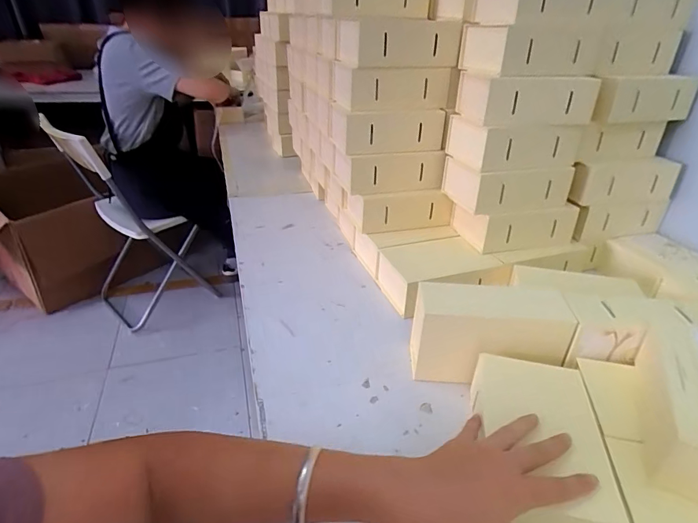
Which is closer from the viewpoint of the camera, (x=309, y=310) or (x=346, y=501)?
(x=346, y=501)

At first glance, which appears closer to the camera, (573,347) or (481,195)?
(573,347)

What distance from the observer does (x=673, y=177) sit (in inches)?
26.27

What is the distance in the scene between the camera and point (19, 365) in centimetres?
142.6

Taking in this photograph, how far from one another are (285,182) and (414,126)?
1.609ft

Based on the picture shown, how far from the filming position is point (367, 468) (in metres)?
0.31

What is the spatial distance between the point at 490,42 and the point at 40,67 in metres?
2.29

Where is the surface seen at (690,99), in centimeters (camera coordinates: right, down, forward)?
(51.8, -24.6, 64.0)

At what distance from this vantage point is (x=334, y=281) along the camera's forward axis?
0.67 meters

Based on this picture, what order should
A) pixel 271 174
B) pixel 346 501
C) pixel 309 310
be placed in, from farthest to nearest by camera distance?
pixel 271 174 → pixel 309 310 → pixel 346 501

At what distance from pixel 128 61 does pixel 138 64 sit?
57 mm

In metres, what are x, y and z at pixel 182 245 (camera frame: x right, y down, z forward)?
(-0.605, -0.060, 1.530)

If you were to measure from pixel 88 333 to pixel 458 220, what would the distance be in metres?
1.46

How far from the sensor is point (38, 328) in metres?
1.57

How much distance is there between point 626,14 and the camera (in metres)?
0.60

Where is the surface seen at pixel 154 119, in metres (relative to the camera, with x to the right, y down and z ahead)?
(-0.636, -0.466, 1.384)

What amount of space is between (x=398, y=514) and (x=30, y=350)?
1.67 metres

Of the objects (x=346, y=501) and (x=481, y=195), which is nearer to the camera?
(x=346, y=501)

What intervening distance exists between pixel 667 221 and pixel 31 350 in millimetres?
1868

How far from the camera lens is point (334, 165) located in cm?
74.3

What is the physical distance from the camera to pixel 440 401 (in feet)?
1.54

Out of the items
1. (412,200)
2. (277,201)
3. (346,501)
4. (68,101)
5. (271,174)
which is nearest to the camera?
(346,501)

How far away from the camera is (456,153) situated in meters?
0.65
